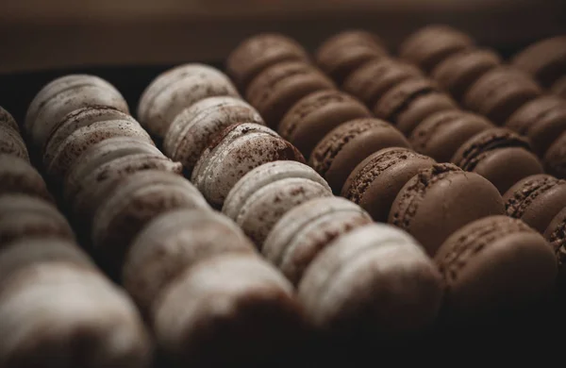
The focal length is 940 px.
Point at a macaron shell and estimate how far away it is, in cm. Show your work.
Location: (176, 250)
Edge pixels: (123, 279), (230, 221)
Size in the image = sqrt((230 - 123)**2 + (279 - 221)**2) = 122 px
Real size ~ 4.0 cm
Depth = focal length * real size / size in the image = 940 * 4.0 / 122 = 30.8 cm
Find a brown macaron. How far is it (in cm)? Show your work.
Location: (493, 269)
Edge pixels: (445, 289), (550, 247)
Size in the image = sqrt((550 - 445)**2 + (289 - 247)**2) = 113 px
Real size ~ 3.9 cm
Depth = focal length * real size / size in the image = 940 * 3.9 / 113 = 32.4 cm
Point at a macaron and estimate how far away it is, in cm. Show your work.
Location: (372, 286)
Edge pixels: (298, 292), (441, 282)
Size in the image = sqrt((441 - 298)**2 + (292 - 282)**2) = 143 px
Real size ~ 4.7 cm
Depth = focal length * real size / size in the image = 940 * 4.7 / 143 = 30.9 cm
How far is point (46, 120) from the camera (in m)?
0.416
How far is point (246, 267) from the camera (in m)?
0.296
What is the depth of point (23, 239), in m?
0.304
